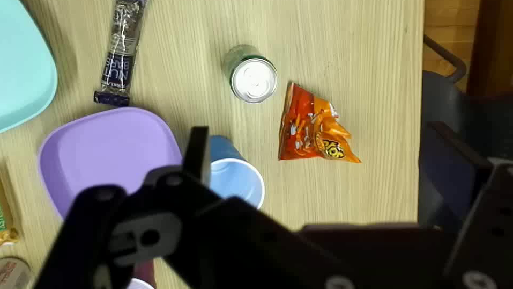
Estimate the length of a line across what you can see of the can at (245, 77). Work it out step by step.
Actual size ≈ 5.3 cm
Endpoints: (232, 91), (265, 57)
Apparent size = √((265 − 232)² + (91 − 57)²) = 47 px
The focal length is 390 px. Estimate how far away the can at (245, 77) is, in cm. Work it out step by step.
Depth = focal length × actual size / apparent size = 390 × 5.3 / 47 = 44.0 cm
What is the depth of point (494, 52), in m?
1.28
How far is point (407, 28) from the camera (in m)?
0.57
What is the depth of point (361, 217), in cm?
65.8
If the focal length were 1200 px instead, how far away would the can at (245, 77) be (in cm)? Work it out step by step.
Depth = focal length × actual size / apparent size = 1200 × 5.3 / 47 = 135.3 cm
